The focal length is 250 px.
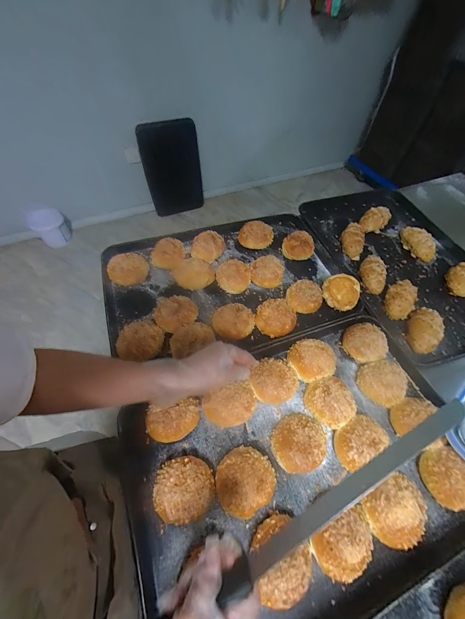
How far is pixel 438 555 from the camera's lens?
0.36m

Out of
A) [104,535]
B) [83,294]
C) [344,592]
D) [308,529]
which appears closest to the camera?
[308,529]

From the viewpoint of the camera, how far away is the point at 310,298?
0.60 metres

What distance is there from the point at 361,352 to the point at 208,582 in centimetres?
45.9

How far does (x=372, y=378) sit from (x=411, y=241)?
51.4 centimetres

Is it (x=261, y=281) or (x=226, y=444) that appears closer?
(x=226, y=444)

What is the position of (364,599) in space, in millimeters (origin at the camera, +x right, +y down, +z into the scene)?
(184, 406, 348)

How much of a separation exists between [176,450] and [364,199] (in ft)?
3.15

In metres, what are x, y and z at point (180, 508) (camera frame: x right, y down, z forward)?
(-0.075, 0.291, 0.363)

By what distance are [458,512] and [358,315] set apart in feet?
1.25

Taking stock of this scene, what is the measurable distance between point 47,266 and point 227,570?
5.620ft

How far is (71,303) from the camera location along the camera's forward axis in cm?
136.6

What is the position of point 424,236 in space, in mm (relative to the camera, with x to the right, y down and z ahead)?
(580, -219, 751)

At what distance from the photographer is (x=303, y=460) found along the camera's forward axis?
1.352 feet

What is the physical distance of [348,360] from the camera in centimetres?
56.1

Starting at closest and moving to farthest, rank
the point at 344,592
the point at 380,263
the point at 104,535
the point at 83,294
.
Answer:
the point at 104,535 < the point at 344,592 < the point at 380,263 < the point at 83,294

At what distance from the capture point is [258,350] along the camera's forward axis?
0.54 meters

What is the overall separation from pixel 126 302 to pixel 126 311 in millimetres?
27

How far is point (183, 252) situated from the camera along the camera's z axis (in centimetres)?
66.8

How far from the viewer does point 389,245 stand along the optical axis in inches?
31.13

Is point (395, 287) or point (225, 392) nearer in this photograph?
point (225, 392)

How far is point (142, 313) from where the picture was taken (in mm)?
595

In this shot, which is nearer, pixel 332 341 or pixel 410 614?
pixel 410 614
